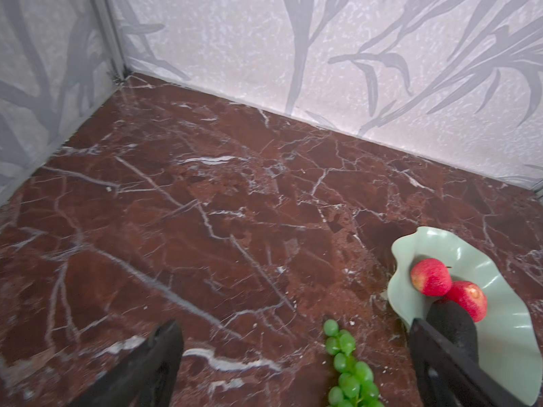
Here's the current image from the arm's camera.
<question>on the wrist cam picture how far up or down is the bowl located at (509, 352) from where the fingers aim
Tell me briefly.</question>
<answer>Jog 230mm down.</answer>
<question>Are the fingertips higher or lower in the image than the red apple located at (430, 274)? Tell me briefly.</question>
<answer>In the image, the fingertips appear lower than the red apple located at (430, 274).</answer>
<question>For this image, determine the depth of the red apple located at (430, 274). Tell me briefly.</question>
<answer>Roughly 352mm from the viewpoint.</answer>
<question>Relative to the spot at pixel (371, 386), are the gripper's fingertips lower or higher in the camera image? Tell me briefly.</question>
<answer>In the camera image, the gripper's fingertips appear higher than the spot at pixel (371, 386).</answer>
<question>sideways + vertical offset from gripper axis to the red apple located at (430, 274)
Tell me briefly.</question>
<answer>Move 213mm right and 163mm down.</answer>
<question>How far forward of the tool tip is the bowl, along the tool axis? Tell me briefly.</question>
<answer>That'd be 132mm.</answer>
